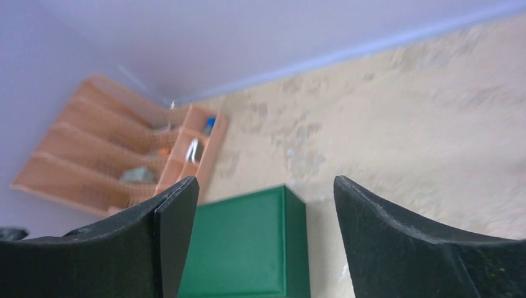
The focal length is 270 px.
**Question:** The green box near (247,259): how far in front of the fingers, along the direction the hand points? Round it. Answer in a sentence.
**Answer:** Measured along the approach axis, the fingertips are short of the green box by 5 cm.

**Question:** What side-to-side motion aligns the claw with the green box? Round it. Answer in a sentence.
**Answer:** Seen from the wrist camera, the green box is offset from the fingertips by 3 cm to the left.

